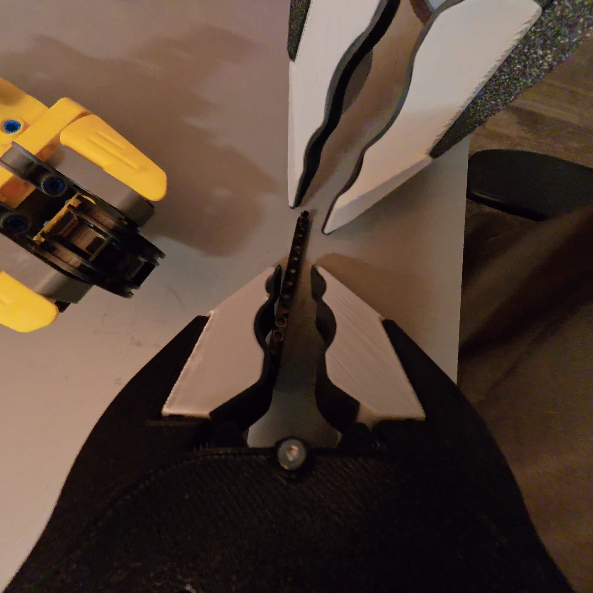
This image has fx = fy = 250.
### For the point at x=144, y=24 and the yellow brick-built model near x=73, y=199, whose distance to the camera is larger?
The point at x=144, y=24.

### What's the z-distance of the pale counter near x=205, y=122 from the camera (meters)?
0.173 meters.

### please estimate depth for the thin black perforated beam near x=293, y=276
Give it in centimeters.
15.0 centimeters.

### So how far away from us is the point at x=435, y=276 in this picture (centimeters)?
16.5 centimeters.

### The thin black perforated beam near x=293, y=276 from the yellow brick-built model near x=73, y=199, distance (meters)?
0.101 meters.

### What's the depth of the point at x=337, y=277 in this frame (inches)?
6.2 inches.

